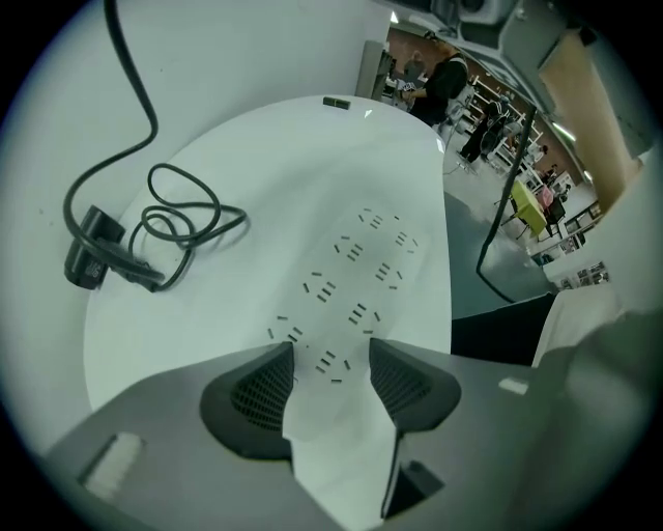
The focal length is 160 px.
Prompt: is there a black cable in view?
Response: Yes, a black cable lies loosely coiled on the left side of the white surface.

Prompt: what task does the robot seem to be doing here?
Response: It seems to be handling the black cable on the white table, though the gripper isn't holding anything yet.

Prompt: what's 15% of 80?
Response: 15% of 80 is 12.

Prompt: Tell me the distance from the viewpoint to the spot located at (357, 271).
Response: about 0.138 m

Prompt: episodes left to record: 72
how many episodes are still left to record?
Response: 72 episodes

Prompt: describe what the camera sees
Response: A fisheye view over a gripper's two dark fingers shows a white rounded table with a coiled black cable and a black block-like part on the left, and people in a busy room in the background.

